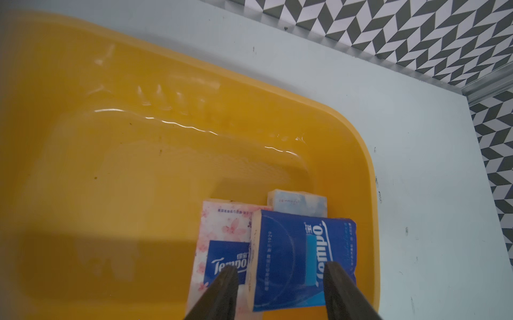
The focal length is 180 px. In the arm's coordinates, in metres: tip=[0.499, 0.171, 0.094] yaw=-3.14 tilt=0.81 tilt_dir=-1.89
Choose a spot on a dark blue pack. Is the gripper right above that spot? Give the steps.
Dark blue pack: pixel (286, 243)
Going straight down, the gripper lands at: (260, 260)
Offset right in the picture: about 0.018 m
Offset up in the picture: about 0.010 m
Picture right, in the arm's axes = (cos(yaw), sin(yaw)) = (cos(-3.14), sin(-3.14)) = (-1.000, -0.002)
Picture up, in the arm's axes = (-sin(yaw), cos(yaw)) = (0.002, -1.000)
Move = offset right * picture right + offset up * picture up = 0.018 * (-1.000, -0.002) + 0.010 * (0.002, -1.000) = (-0.018, -0.010) m
Target = tip + move = (0.499, 0.171) + (-0.018, -0.010) = (0.481, 0.161) m
Length of the move = sqrt((-0.018)^2 + (-0.010)^2) = 0.021 m
Lined up (within 0.02 m)? 0.021 >= 0.02, so no
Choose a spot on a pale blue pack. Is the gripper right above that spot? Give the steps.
Pale blue pack: pixel (298, 203)
Going straight down, the gripper lands at: (260, 260)
Offset right in the picture: about 0.041 m
Offset up in the picture: about 0.037 m
Picture right, in the arm's axes = (cos(yaw), sin(yaw)) = (cos(-3.14), sin(-3.14)) = (-1.000, -0.002)
Picture up, in the arm's axes = (-sin(yaw), cos(yaw)) = (0.002, -1.000)
Move = offset right * picture right + offset up * picture up = 0.041 * (-1.000, -0.002) + 0.037 * (0.002, -1.000) = (-0.041, -0.037) m
Target = tip + move = (0.499, 0.171) + (-0.041, -0.037) = (0.458, 0.134) m
Length of the move = sqrt((-0.041)^2 + (-0.037)^2) = 0.055 m
Lined up (within 0.02 m)? 0.055 >= 0.02, so no
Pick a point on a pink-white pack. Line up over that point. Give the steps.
Pink-white pack: pixel (222, 235)
Going straight down, the gripper lands at: (260, 260)
Offset right in the picture: about -0.023 m
Offset up in the picture: about 0.014 m
Picture right, in the arm's axes = (cos(yaw), sin(yaw)) = (cos(-3.14), sin(-3.14)) = (-1.000, -0.002)
Picture up, in the arm's axes = (-sin(yaw), cos(yaw)) = (0.002, -1.000)
Move = offset right * picture right + offset up * picture up = -0.023 * (-1.000, -0.002) + 0.014 * (0.002, -1.000) = (0.023, -0.014) m
Target = tip + move = (0.499, 0.171) + (0.023, -0.014) = (0.522, 0.157) m
Length of the move = sqrt(0.023^2 + (-0.014)^2) = 0.027 m
Lined up before the move (within 0.02 m)? 0.027 >= 0.02, so no
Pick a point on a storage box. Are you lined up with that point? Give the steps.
Storage box: pixel (111, 171)
Going straight down, the gripper lands at: (260, 260)
Offset right in the picture: about -0.109 m
Offset up in the picture: about 0.057 m
Picture right, in the arm's axes = (cos(yaw), sin(yaw)) = (cos(-3.14), sin(-3.14)) = (-1.000, -0.002)
Picture up, in the arm's axes = (-sin(yaw), cos(yaw)) = (0.002, -1.000)
Move = offset right * picture right + offset up * picture up = -0.109 * (-1.000, -0.002) + 0.057 * (0.002, -1.000) = (0.109, -0.057) m
Target = tip + move = (0.499, 0.171) + (0.109, -0.057) = (0.608, 0.114) m
Length of the move = sqrt(0.109^2 + (-0.057)^2) = 0.123 m
Lined up (within 0.02 m)? 0.123 >= 0.02, so no
